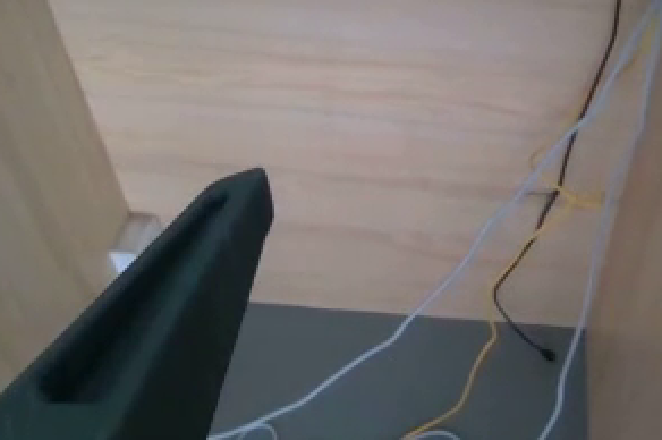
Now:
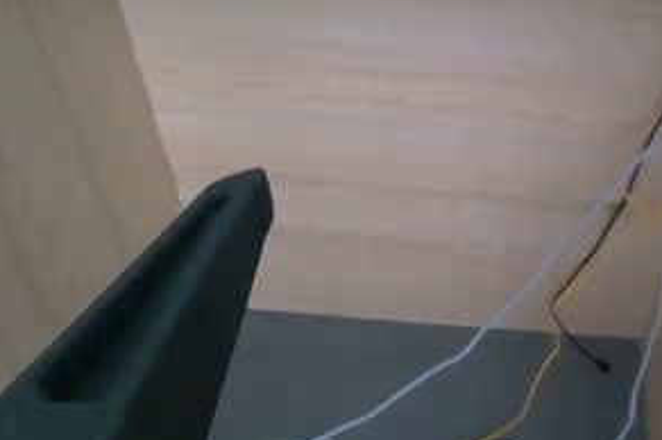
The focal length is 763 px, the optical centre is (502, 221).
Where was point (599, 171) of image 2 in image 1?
[531, 158]
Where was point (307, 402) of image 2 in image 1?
[247, 389]
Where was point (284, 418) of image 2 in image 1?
[224, 404]
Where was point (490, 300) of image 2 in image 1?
[434, 289]
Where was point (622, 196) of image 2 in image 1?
[555, 183]
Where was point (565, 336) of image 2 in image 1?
[507, 325]
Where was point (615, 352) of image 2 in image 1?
[559, 342]
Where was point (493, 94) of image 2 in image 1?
[419, 80]
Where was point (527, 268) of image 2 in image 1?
[467, 257]
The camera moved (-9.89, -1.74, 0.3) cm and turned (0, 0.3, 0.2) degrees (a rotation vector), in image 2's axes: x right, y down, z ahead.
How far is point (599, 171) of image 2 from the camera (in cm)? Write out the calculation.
In image 1: (531, 158)
Lens distortion: small
With the camera's turn undone = (531, 158) rotated by (0, -0.3, -0.2) degrees = (527, 158)
Parallax in x = 527 - 599 = -72 px
Pixels from centre = 527 - 502 = 25 px
Depth = (focal length * move right - pixels from centre * move ahead) / parallax = (763 * (-9.89) - 25 * 0.3) / (-72) = (-7546.07 - 7.5) / (-72) = -7553.57 / (-72) = 104.9 cm
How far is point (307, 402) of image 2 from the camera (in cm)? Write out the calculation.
In image 1: (247, 389)
Lens distortion: small
With the camera's turn undone = (247, 389) rotated by (0, -0.3, -0.2) degrees = (243, 390)
Parallax in x = 243 - 307 = -64 px
Pixels from centre = 243 - 502 = -259 px
Depth = (focal length * move right - pixels from centre * move ahead) / parallax = (763 * (-9.89) - (-259) * 0.3) / (-64) = (-7546.07 - (-77.7)) / (-64) = -7468.37 / (-64) = 116.7 cm
